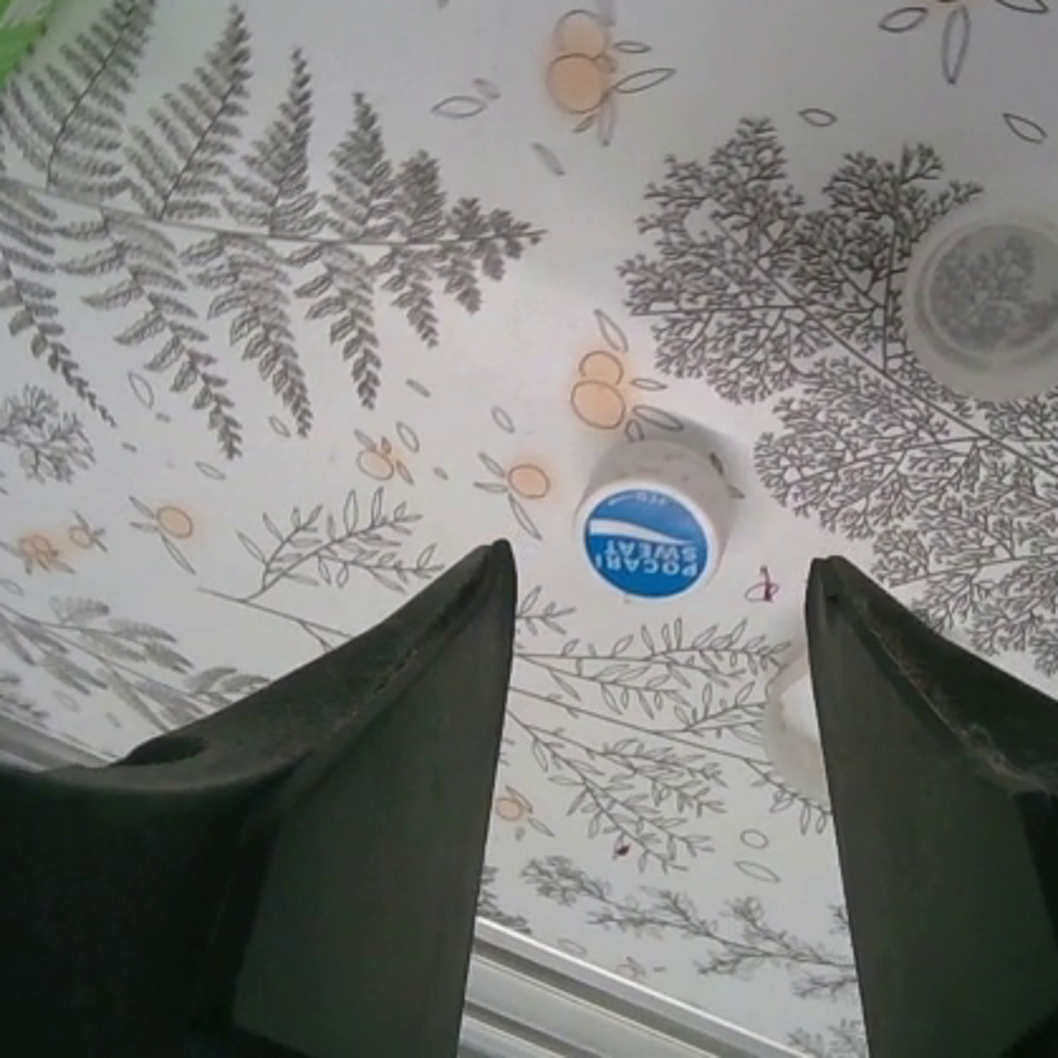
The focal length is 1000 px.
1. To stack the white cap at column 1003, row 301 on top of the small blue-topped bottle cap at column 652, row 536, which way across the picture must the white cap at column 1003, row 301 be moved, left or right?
left
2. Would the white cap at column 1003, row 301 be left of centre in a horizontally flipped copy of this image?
yes
